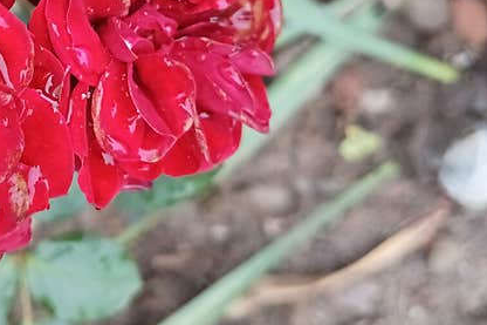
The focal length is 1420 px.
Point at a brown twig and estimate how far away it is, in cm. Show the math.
Position in the image: (343, 275)
Edges: (226, 317), (448, 214)
Size in pixels = √((448 - 226)² + (317 - 214)²) = 245 px
Real size ≈ 7.8 cm
Distance = focal length × real size / size in pixels = 1420 × 7.8 / 245 = 45.2 cm
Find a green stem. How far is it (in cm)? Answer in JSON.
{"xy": [231, 289], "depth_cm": 43.6}
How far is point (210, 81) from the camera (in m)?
0.287
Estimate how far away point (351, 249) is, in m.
0.458
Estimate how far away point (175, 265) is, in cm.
45.4
